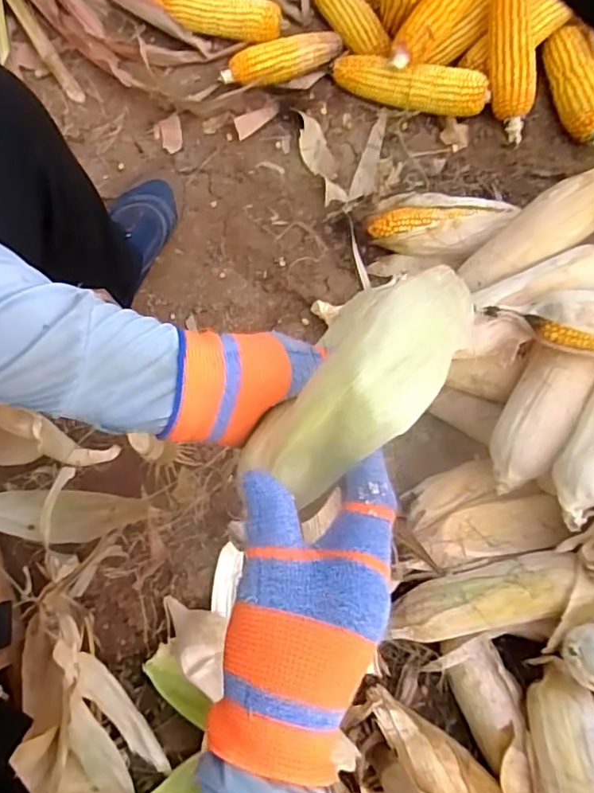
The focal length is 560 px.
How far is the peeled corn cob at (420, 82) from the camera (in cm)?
78.1
